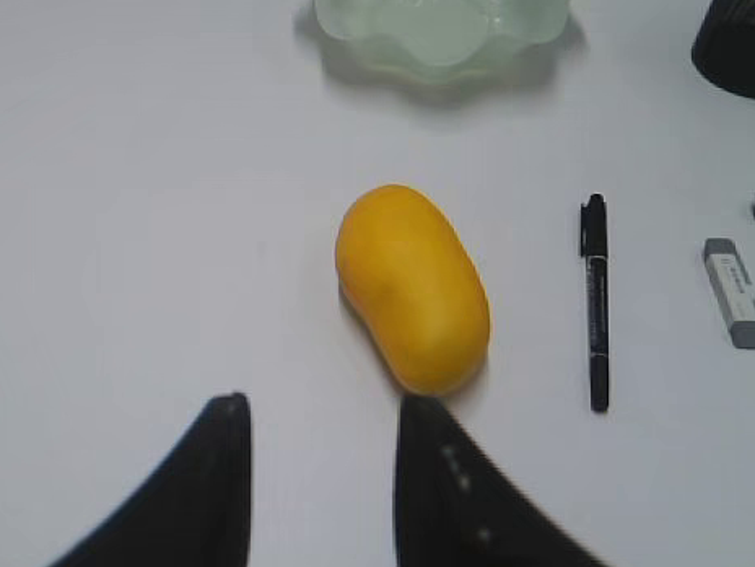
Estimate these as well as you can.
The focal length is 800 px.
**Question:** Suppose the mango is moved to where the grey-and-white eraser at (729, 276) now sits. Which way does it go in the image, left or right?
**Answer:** right

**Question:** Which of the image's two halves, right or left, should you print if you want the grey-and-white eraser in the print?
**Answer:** right

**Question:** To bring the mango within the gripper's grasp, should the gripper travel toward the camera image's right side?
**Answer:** yes

